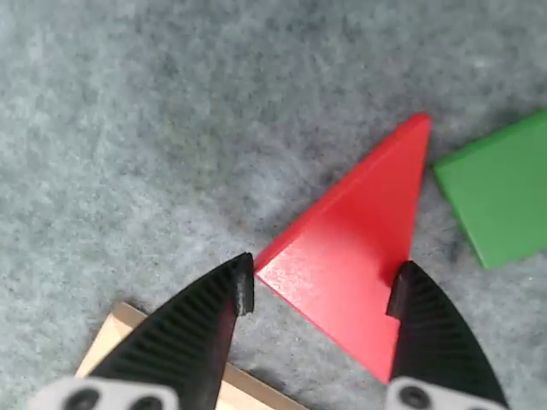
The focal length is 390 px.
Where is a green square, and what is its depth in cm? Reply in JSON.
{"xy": [504, 189], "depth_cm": 10.6}
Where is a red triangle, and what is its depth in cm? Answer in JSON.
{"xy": [355, 248], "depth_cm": 11.3}
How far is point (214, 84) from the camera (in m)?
0.12
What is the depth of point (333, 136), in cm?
11.7
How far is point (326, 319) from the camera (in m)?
0.12
